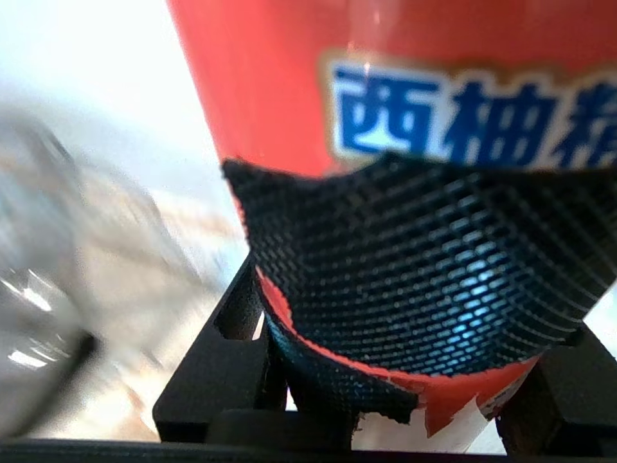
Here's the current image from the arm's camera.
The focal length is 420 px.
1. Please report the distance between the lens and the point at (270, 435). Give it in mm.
67 mm.
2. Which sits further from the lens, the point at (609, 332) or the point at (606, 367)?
The point at (609, 332).
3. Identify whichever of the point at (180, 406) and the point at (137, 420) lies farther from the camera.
The point at (137, 420).
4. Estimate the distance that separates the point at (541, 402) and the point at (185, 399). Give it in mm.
65 mm.
